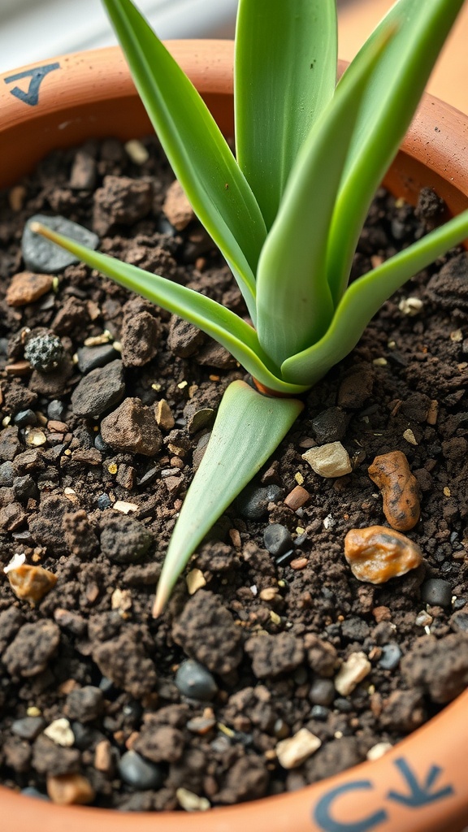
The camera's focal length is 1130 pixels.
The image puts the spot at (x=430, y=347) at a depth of 32.2 cm.
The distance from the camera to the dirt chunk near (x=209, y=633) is 26.4 cm.
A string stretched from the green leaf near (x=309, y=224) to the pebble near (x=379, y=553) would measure 8.7 cm.
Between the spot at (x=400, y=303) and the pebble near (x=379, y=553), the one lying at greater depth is the spot at (x=400, y=303).
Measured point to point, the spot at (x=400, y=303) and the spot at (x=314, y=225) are 9.6 cm apart.
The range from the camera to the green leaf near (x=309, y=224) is 24.1 cm.
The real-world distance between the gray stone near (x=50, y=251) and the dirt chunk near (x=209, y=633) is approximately 13.3 cm.
